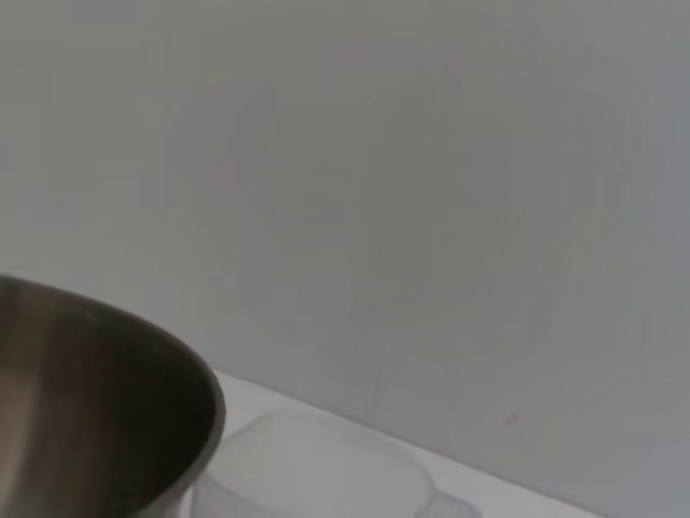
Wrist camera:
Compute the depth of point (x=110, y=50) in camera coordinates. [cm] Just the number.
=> 43.5
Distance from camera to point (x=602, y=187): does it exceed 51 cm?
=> no
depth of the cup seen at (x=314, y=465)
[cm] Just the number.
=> 36.3
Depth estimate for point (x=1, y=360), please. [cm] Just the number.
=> 25.2
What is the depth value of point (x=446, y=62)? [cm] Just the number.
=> 36.1
